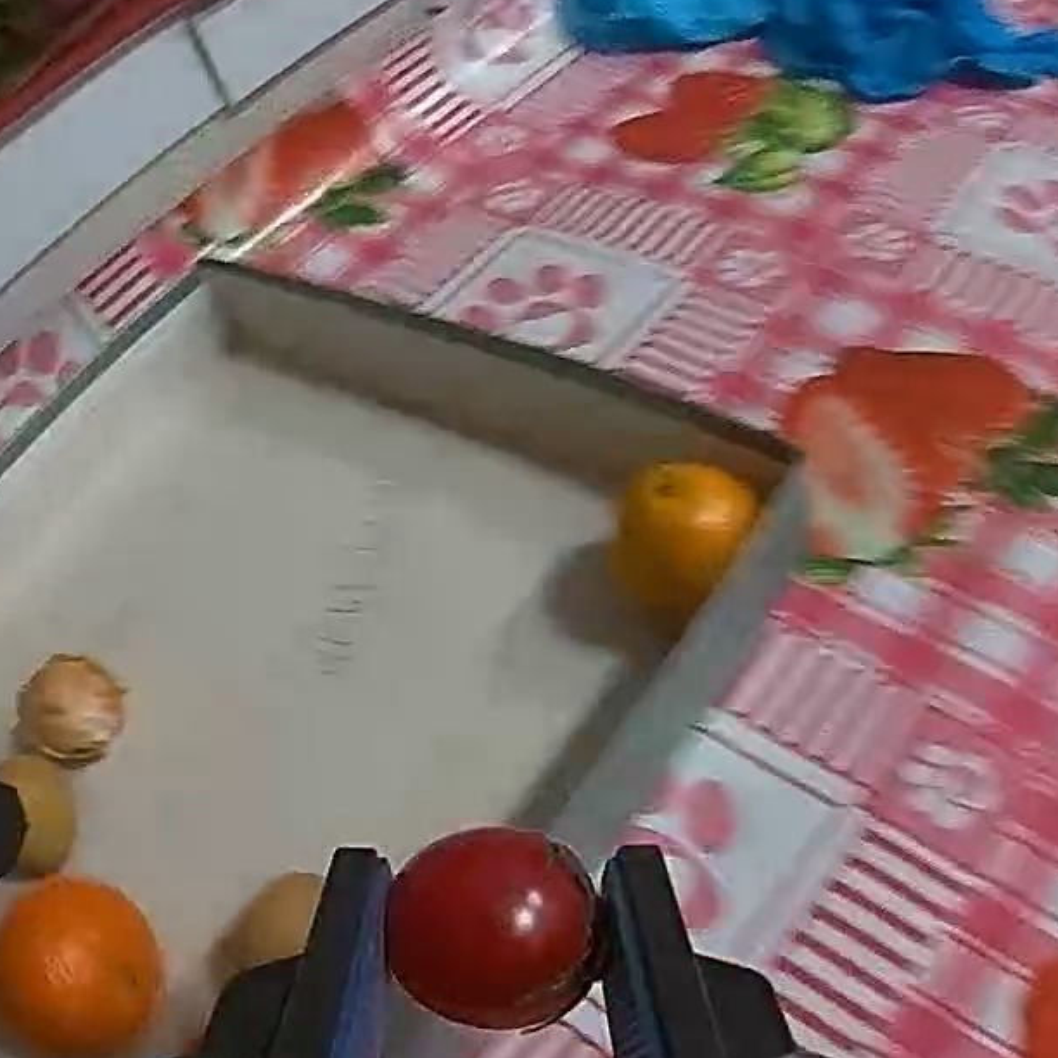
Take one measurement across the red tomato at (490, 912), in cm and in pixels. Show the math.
Real size: about 2.3 cm
Endpoints: (482, 1033), (497, 826)
Apparent size = sqrt((497 - 482)^2 + (1033 - 826)^2) = 208 px
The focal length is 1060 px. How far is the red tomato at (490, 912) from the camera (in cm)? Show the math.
Distance = focal length * real size / apparent size = 1060 * 2.3 / 208 = 11.7 cm
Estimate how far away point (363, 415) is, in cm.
30.3
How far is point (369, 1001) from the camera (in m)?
0.096
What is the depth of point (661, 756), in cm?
21.4
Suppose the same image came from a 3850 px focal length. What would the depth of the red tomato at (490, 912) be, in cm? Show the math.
Distance = focal length * real size / apparent size = 3850 * 2.3 / 208 = 42.6 cm
